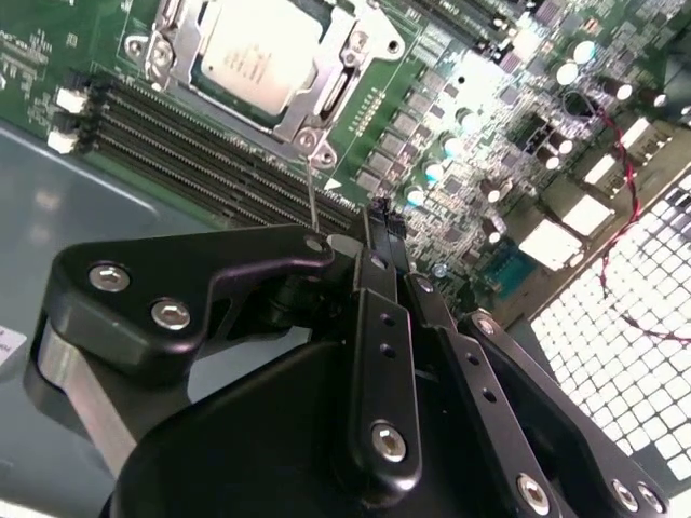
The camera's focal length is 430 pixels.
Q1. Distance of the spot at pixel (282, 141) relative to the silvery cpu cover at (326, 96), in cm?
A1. ~3.0 cm.

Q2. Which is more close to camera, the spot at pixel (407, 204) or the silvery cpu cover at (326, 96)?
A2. The silvery cpu cover at (326, 96).

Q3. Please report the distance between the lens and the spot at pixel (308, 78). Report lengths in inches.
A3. ~7.0 in.

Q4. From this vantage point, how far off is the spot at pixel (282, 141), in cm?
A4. ~19.6 cm.

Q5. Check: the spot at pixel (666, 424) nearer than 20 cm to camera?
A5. Yes.

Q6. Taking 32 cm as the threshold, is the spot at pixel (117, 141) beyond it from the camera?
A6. No.

